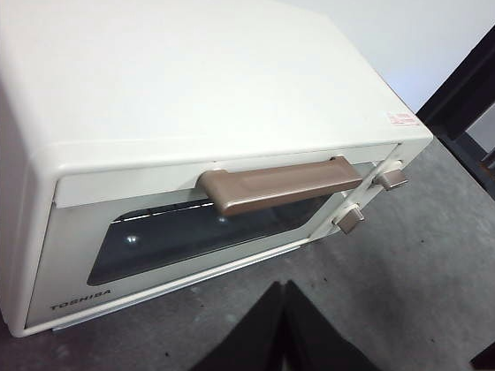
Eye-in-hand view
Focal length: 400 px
Input: Find the gripper displacement, left-right and up-down in the camera view, that aligns it with the oven seen at <172, 81>.
Output: 2.8 in left, then 2.0 in up
Input: How deep is the oven seen at <172, 81> relative to the fingertips, in the gripper's pointing direction?
Output: about 6.0 in
